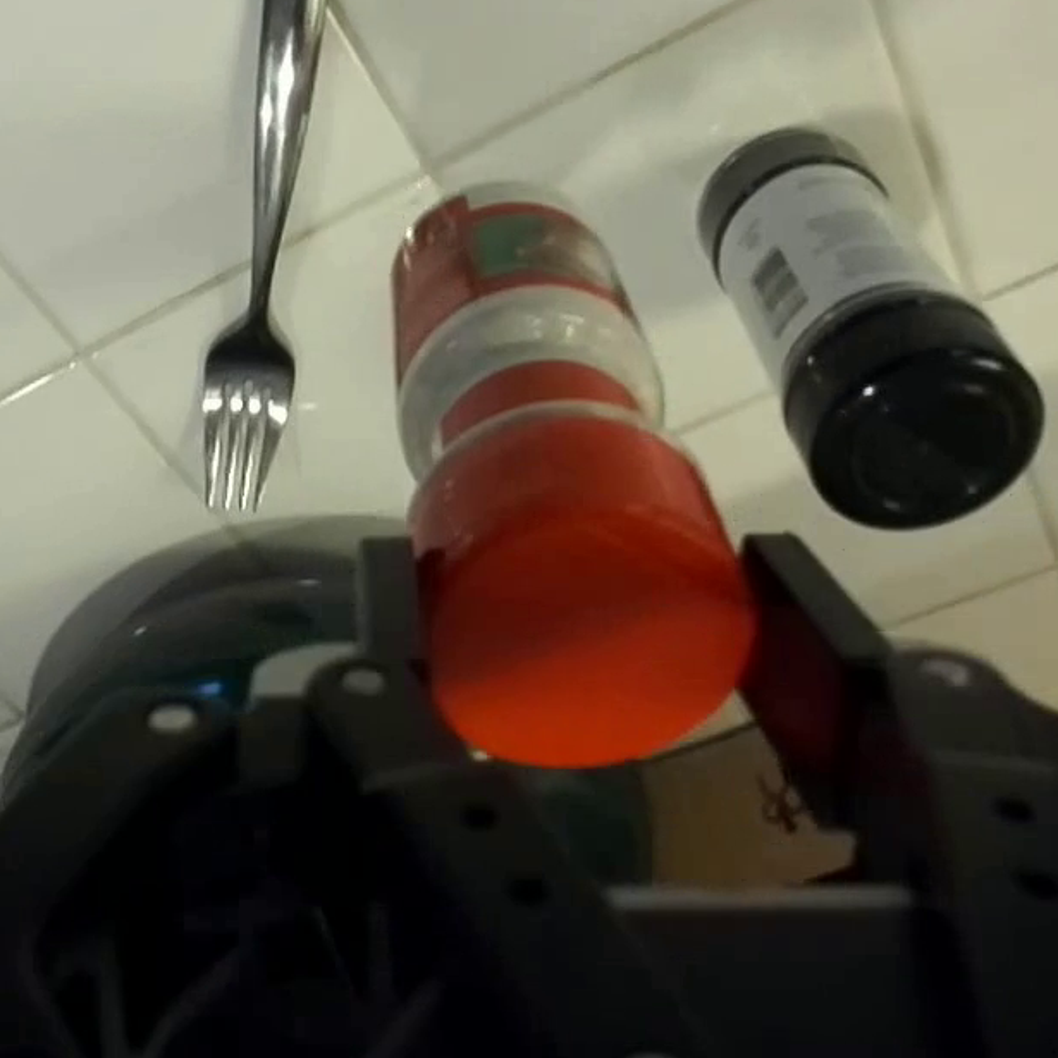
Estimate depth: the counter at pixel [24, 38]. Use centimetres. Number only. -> 29.9
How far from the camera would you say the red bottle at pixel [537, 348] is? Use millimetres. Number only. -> 186
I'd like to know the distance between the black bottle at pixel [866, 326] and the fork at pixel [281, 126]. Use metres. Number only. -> 0.142
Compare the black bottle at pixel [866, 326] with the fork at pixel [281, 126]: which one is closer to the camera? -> black bottle
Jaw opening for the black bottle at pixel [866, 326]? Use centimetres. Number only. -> 4.0
